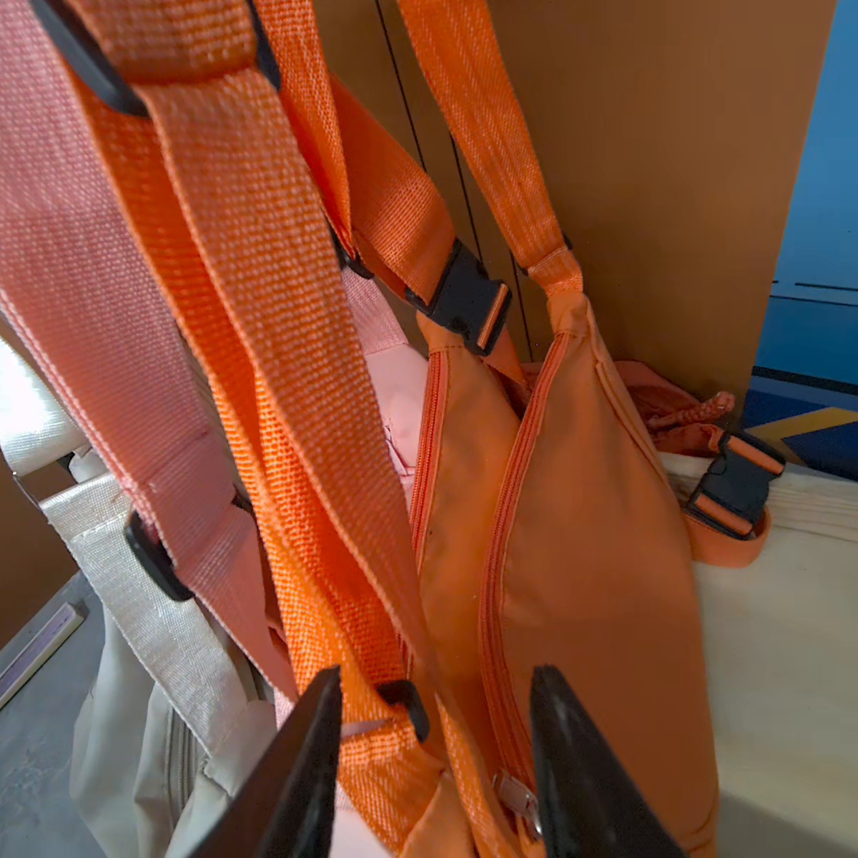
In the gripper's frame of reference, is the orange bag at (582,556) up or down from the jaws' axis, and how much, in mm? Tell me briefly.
The gripper should go 115 millimetres down.
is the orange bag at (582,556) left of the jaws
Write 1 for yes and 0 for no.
0
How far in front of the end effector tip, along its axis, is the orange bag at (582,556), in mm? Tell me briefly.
Looks like 168 millimetres.
